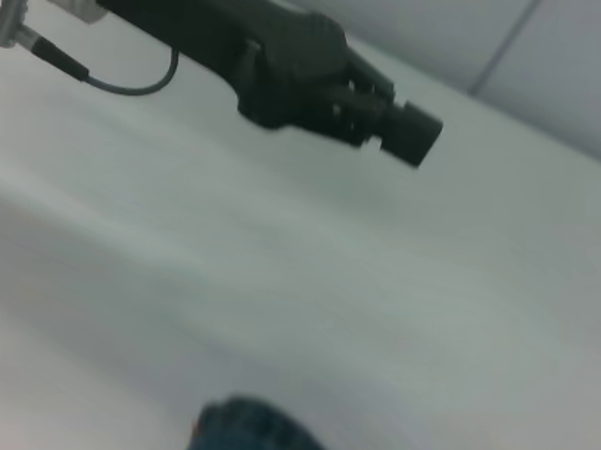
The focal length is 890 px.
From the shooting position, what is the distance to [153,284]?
41.0 cm

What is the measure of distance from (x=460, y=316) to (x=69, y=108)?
0.23m

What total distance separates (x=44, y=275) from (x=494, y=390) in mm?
227

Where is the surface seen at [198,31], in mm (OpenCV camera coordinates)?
(-34, -65, 298)

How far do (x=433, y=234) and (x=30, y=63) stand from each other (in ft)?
0.79

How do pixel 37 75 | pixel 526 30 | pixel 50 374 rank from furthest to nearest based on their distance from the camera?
pixel 526 30 → pixel 37 75 → pixel 50 374

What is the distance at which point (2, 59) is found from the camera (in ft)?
1.53

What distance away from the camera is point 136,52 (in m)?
0.52

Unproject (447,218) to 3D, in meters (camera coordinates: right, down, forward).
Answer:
(0.088, -0.004, 0.534)

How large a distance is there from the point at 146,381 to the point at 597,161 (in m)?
0.43

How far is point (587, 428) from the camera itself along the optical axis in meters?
0.47

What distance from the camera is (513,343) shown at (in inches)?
19.07

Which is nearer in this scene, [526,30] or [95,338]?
[95,338]

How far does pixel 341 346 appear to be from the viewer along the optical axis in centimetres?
43.2

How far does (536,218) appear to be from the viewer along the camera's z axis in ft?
1.88

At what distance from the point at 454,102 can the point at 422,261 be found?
0.17m

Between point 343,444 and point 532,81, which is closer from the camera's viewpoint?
point 343,444

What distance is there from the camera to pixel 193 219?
447mm

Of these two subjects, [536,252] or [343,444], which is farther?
[536,252]

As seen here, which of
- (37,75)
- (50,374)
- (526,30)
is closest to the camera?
(50,374)

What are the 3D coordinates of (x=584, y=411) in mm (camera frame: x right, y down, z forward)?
(149, 98, 473)

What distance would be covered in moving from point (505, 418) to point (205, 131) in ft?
0.72

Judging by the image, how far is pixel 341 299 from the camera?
0.45m
